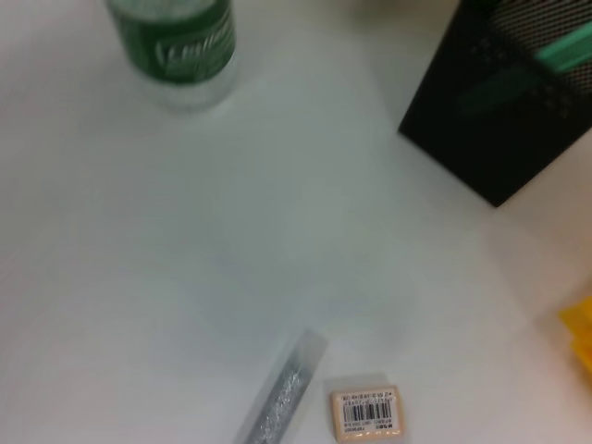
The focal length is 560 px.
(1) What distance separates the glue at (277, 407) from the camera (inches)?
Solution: Looks like 10.5 inches.
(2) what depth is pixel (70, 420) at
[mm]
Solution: Roughly 260 millimetres from the viewpoint.
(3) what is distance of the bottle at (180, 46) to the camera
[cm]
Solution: It's roughly 25.7 centimetres from the lens.
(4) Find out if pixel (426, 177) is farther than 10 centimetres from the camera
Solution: Yes.
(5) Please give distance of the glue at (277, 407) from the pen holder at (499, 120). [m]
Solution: That's roughly 0.167 metres.
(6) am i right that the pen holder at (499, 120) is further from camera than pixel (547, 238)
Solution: No.
